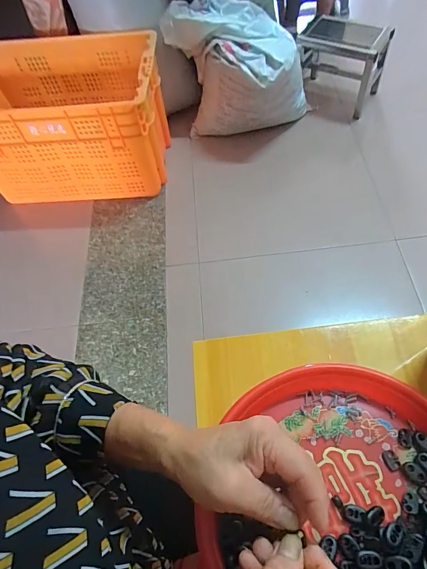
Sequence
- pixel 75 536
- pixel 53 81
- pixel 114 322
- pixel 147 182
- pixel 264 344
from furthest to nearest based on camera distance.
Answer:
1. pixel 53 81
2. pixel 147 182
3. pixel 114 322
4. pixel 264 344
5. pixel 75 536

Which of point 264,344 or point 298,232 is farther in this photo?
point 298,232

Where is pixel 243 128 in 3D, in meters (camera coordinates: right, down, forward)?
(0.129, -0.575, 1.489)

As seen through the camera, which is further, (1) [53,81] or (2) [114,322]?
(1) [53,81]

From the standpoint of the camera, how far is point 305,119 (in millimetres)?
1598

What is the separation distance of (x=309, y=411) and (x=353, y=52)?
5.100ft

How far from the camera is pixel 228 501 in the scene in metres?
0.201

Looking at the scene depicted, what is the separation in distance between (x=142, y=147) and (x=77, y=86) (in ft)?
1.518

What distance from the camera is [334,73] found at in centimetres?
163.4

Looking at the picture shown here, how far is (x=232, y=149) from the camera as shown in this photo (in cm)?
151.2

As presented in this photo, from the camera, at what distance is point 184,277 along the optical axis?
3.926 ft

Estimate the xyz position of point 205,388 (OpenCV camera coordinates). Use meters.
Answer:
(-0.007, 0.125, 0.405)

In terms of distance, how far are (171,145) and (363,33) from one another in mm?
965

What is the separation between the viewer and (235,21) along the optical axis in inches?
55.14

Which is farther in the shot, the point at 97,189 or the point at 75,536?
the point at 97,189

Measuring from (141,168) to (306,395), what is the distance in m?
1.064

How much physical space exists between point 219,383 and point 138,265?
2.690 ft

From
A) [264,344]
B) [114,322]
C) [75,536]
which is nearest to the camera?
[75,536]

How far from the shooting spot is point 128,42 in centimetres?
132.4

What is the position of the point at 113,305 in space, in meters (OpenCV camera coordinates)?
(-0.285, 0.078, 1.082)

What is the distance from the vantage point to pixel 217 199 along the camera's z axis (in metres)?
1.408

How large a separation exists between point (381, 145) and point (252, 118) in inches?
21.34

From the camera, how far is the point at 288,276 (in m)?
1.206
